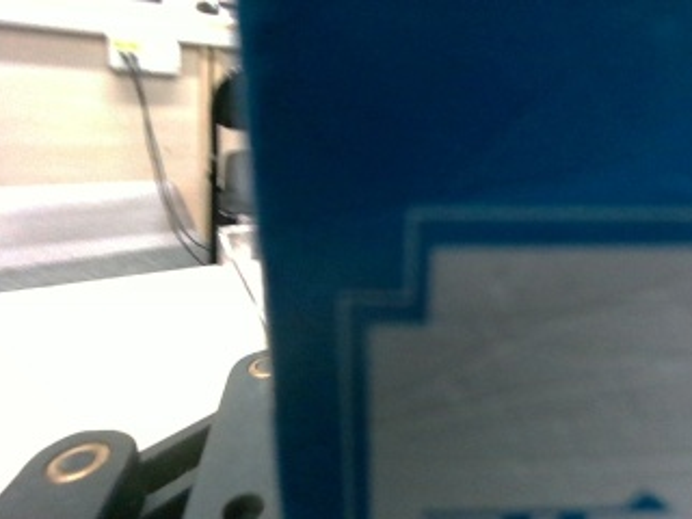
Operator: Looking at this photo, what's the depth of the surface at [40, 271]? (in cm) A rough figure will do.
Robot: About 147 centimetres from the camera.
Operator: How far does the surface at [126, 370] lie from the point of view of this shot? (in cm) A rough figure will do.
Robot: Somewhere near 38 centimetres.
Operator: need distance the surface at [587, 295] to the surface at [40, 271]
(in cm) A rough figure will do.
Robot: Roughly 170 centimetres.
Operator: Estimate the camera's range to the surface at [587, 295]. (in cm) A rough figure will do.
Robot: Looks like 4 centimetres.
Operator: ok so the surface at [52, 217] and the surface at [163, 368], which one is further away from the camera in this shot
Robot: The surface at [52, 217] is further away.
Operator: Camera distance of the surface at [247, 340]? (in cm) A rough figure will do.
Robot: 43 centimetres, roughly.
